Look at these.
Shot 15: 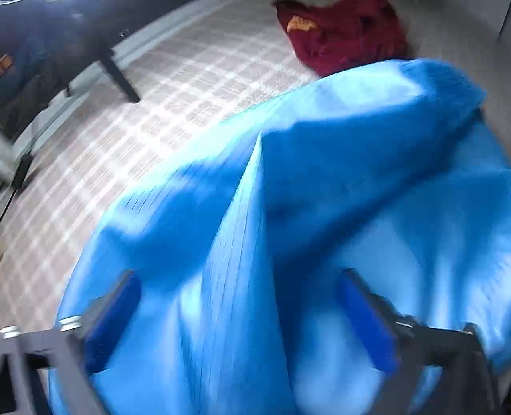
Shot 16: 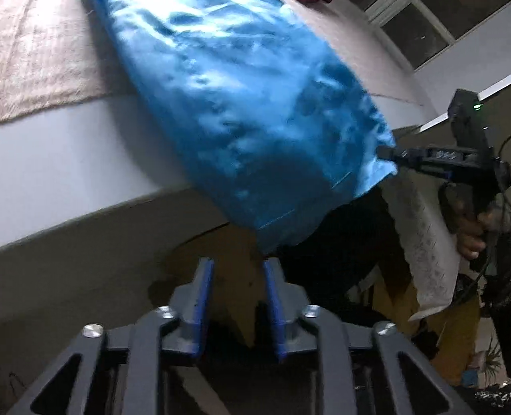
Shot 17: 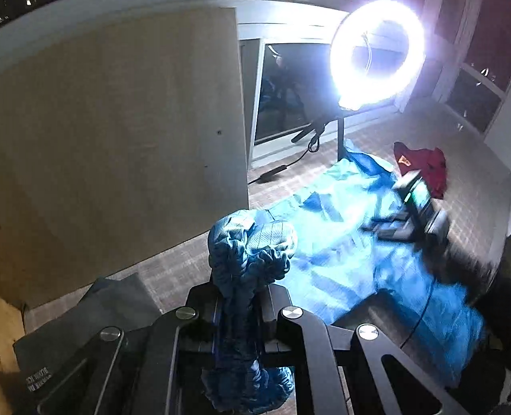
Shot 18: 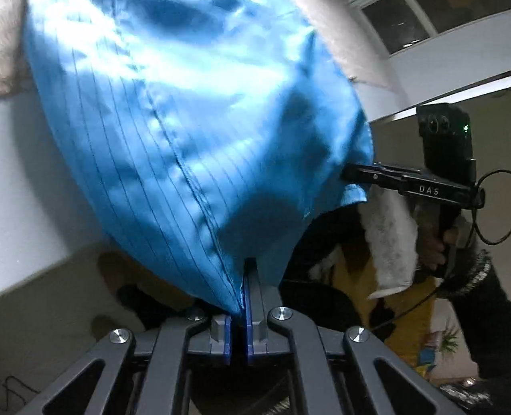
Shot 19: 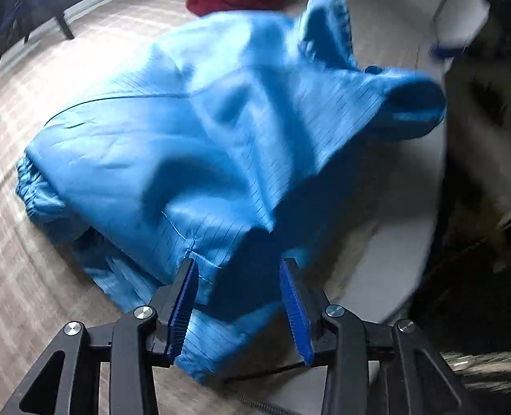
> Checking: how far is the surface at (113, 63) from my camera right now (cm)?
Approximately 32.6 cm
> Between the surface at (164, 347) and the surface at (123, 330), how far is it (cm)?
Approximately 1.5 cm
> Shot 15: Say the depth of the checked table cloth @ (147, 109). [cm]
Approximately 27.7 cm
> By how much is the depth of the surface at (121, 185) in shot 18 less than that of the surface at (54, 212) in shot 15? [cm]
16.3 cm
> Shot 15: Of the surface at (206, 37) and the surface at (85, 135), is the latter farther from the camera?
No
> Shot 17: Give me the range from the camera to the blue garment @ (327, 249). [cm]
Approximately 49.0 cm
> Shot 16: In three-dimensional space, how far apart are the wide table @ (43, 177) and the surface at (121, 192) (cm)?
Approximately 4.8 cm
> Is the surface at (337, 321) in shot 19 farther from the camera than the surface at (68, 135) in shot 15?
No
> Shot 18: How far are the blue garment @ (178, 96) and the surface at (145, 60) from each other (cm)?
Approximately 2.3 cm
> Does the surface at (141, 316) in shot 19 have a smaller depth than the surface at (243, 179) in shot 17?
Yes
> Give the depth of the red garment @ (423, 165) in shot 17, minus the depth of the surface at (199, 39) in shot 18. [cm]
61.9 cm
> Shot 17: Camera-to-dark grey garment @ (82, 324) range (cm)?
Approximately 23.5 cm
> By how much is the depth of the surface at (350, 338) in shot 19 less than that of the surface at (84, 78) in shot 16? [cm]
5.7 cm
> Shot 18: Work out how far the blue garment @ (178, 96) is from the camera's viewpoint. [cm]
Approximately 8.5 cm
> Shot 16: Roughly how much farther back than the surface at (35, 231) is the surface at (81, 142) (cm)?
Approximately 2.5 cm
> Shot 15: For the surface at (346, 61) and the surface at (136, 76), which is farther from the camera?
The surface at (136, 76)
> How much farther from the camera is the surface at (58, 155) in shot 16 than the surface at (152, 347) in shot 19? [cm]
4.2 cm
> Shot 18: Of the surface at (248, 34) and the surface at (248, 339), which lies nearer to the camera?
The surface at (248, 339)
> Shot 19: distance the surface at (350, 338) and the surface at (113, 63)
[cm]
Approximately 48.0 cm
